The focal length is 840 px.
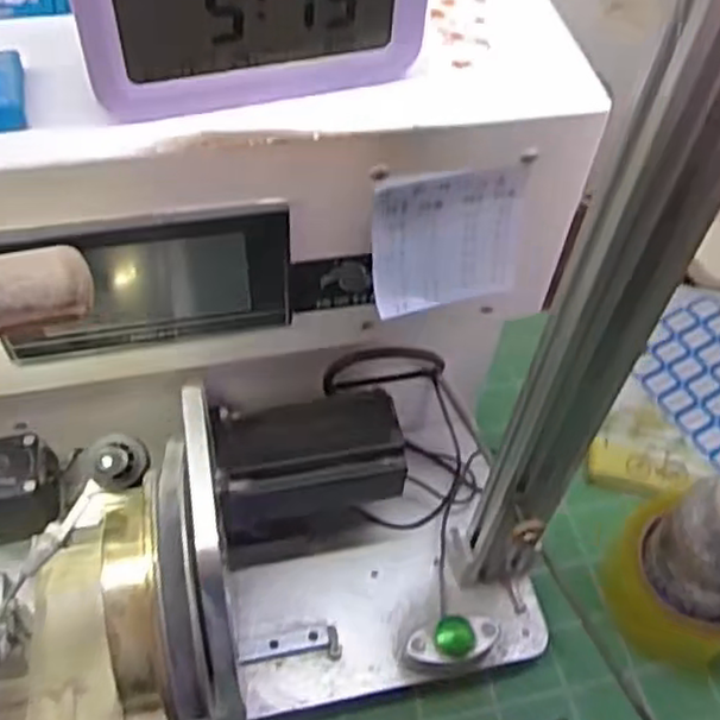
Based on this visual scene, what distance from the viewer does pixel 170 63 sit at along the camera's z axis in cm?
32.0

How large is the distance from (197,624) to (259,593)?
0.589 feet

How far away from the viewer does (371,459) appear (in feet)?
1.68

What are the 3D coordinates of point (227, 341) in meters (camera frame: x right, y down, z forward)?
(-0.070, -0.010, 0.440)

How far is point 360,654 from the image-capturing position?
544mm

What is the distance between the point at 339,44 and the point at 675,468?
0.44m

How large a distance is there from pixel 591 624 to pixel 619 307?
0.31 metres

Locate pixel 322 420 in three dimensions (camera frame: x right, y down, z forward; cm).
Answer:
(-2.2, 3.5, 50.7)

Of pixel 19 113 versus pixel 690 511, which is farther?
pixel 690 511

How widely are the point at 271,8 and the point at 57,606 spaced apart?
417mm

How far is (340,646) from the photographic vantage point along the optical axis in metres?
0.55

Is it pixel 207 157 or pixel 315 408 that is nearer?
pixel 207 157

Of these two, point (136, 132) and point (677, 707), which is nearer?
point (136, 132)

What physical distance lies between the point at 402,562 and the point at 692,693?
207 mm

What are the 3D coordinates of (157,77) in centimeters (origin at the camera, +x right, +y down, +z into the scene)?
(-8.1, -11.2, 32.5)

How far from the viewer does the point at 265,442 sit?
50.2cm

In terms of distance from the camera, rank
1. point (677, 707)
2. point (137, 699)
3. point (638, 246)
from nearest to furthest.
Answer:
point (638, 246), point (137, 699), point (677, 707)

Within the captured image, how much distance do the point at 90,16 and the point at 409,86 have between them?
0.14m

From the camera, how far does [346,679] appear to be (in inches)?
21.08

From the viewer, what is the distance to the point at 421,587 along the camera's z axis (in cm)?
56.9

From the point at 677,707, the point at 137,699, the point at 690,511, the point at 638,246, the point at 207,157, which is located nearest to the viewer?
the point at 638,246

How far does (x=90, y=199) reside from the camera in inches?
14.30

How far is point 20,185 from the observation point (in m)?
0.35
